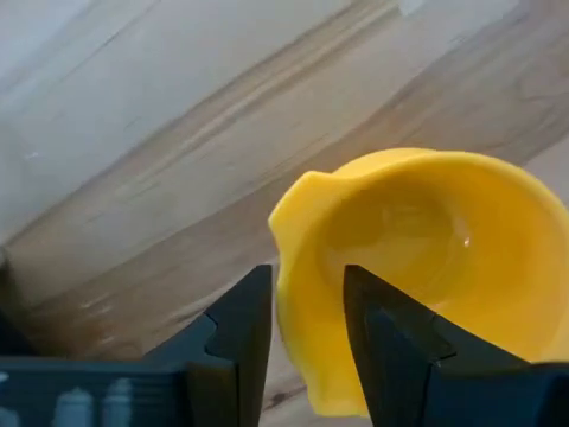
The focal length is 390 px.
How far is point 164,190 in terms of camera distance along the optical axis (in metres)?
0.12

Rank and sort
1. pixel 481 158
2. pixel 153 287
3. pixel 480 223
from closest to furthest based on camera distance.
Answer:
pixel 481 158
pixel 480 223
pixel 153 287

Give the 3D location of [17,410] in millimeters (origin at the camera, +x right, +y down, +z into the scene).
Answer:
(-25, 19, 36)

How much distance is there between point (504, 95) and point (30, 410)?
132 millimetres

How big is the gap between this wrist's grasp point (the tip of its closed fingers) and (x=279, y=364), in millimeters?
52

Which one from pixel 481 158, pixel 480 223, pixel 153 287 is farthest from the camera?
pixel 153 287

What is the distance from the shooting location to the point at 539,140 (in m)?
0.12

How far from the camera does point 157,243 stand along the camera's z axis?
130 mm

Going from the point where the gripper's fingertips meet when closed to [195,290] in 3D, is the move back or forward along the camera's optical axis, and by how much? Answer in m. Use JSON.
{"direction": "forward", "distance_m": 0.026}

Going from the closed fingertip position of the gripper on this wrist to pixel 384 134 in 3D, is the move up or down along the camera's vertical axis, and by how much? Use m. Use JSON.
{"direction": "up", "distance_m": 0.044}

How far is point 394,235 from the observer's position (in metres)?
0.12

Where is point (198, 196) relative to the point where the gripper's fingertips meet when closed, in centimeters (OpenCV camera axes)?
(-3.6, -2.6, 1.6)

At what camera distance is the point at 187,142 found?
0.12 metres

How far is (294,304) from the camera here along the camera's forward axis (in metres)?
0.10

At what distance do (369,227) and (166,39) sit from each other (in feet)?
0.27

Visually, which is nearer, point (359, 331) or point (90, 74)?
point (359, 331)

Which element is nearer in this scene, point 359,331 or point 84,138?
point 359,331

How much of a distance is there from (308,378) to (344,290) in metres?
0.02

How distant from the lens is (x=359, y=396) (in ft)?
0.33

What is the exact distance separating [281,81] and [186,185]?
0.145 feet

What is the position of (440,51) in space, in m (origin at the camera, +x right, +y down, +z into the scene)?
(0.045, -0.047, 0.112)

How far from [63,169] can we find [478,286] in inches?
5.34

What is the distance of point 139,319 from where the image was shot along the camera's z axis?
13.9 centimetres

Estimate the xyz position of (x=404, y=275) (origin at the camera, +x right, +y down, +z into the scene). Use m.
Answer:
(0.040, 0.021, 0.128)

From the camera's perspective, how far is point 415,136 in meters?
0.12

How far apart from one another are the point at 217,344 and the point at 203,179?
7.1 centimetres

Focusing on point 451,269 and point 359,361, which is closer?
point 359,361
